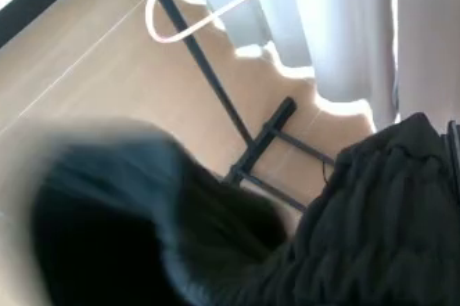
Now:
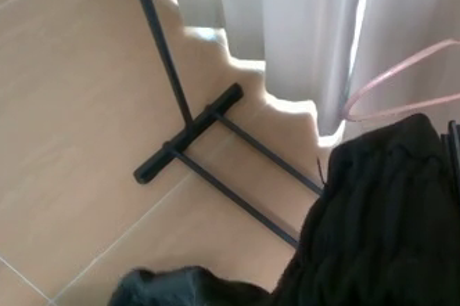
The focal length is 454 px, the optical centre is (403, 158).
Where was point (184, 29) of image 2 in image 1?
[235, 51]
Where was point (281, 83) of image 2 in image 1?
[332, 87]
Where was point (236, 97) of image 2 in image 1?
[290, 110]
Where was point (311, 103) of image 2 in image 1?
[363, 102]
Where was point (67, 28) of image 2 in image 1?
[130, 71]
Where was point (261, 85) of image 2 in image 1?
[313, 92]
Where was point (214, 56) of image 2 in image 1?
[265, 72]
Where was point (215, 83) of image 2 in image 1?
[268, 101]
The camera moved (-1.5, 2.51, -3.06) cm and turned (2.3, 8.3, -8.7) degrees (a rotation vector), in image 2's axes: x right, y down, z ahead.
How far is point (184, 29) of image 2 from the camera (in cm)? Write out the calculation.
In image 1: (235, 51)
Lens distortion: small
Without the rotation = (235, 51) rotated by (-2.3, -8.3, 8.7) degrees = (176, 33)
Disparity in x = 176 - 184 = -8 px, too small to triangulate
Depth by eye ≈ 146.6 cm
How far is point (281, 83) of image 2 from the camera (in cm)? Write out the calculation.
In image 1: (332, 87)
Lens distortion: small
Without the rotation = (332, 87) rotated by (-2.3, -8.3, 8.7) degrees = (274, 88)
Disparity in x = 274 - 281 = -7 px, too small to triangulate
Depth by eye ≈ 133.4 cm
